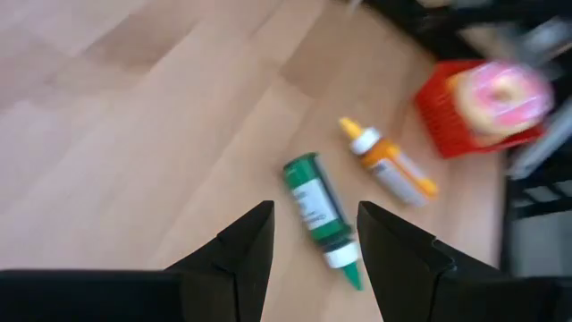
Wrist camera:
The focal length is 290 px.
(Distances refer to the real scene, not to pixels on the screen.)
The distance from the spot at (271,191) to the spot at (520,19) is 37.3 centimeters.
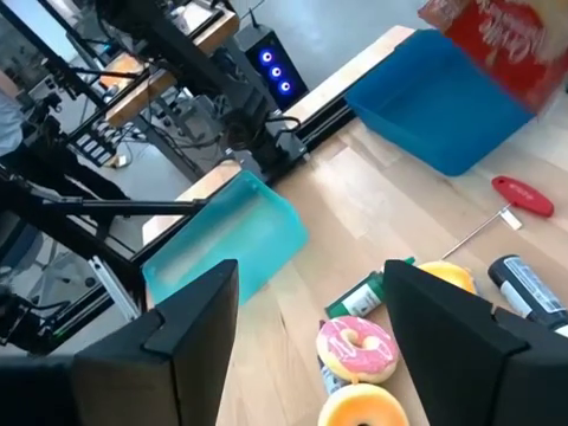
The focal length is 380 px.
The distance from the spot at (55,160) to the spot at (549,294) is 210.3 centimeters.
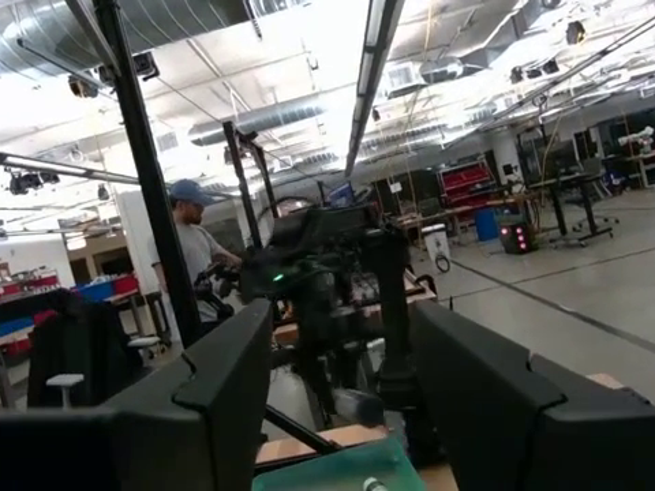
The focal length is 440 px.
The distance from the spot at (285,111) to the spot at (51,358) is 384.1 centimeters.
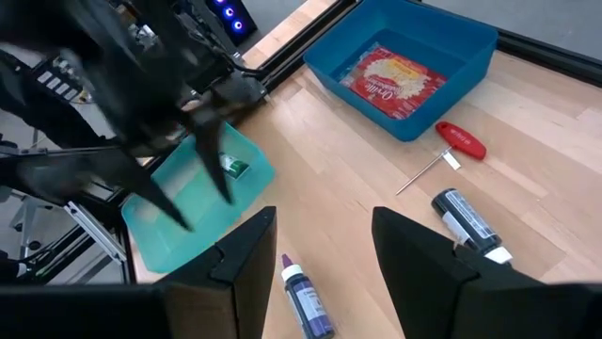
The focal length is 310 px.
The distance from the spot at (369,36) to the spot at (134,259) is 62.6 centimeters.
